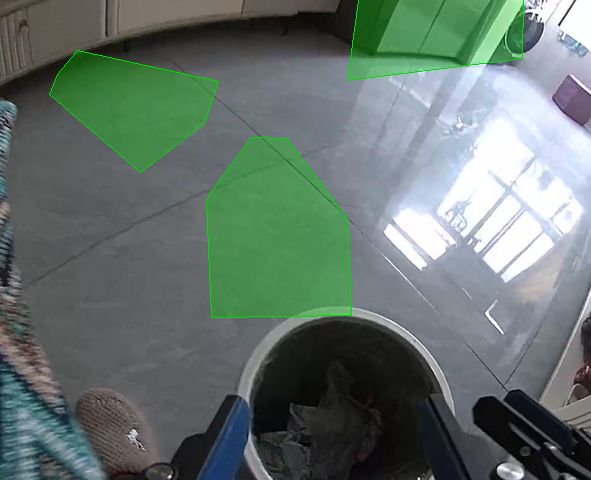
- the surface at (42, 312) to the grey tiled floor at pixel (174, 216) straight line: 35 cm
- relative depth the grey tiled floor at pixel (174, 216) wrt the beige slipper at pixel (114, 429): 35 cm
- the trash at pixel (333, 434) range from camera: 44 cm
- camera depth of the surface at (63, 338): 56 cm
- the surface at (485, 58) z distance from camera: 222 cm
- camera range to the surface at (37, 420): 12 cm
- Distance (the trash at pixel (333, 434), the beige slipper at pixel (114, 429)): 32 cm
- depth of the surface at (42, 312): 58 cm
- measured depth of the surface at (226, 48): 141 cm
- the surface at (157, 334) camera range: 61 cm
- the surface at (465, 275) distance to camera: 86 cm
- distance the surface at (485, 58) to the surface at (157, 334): 276 cm
